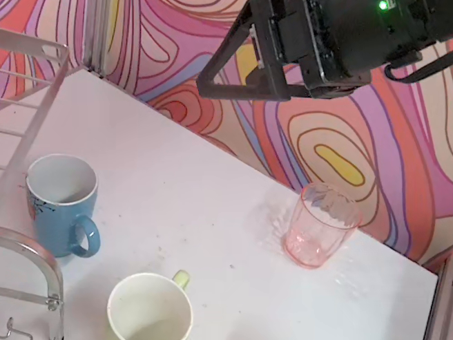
If the wrist rolled 180 degrees so the camera is upside down, would the blue mug at <61, 177> show up to the right or left of the pale green mug at <148, 309>?

Right.

For a grab at the centre of this view, which way should the robot correct to get the pale green mug at <148, 309>, right or left?

Left.

